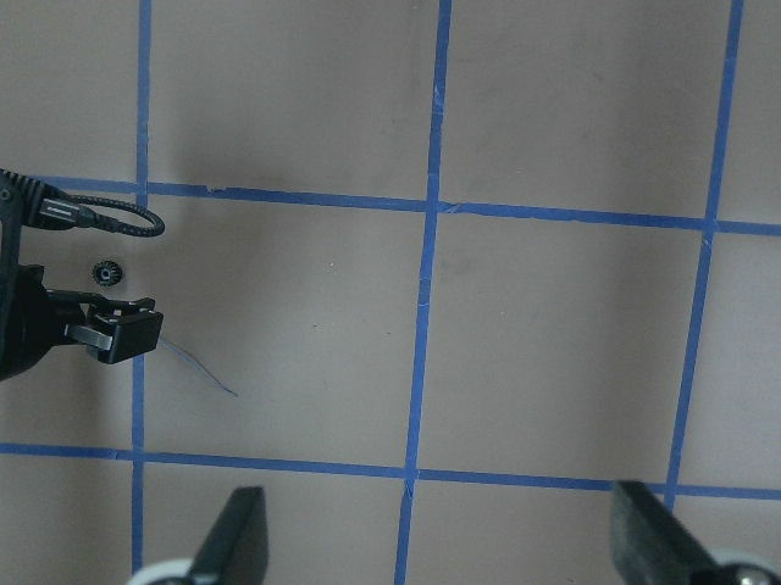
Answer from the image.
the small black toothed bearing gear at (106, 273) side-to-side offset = 10 inches to the left.
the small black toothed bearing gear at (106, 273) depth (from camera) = 19 inches.
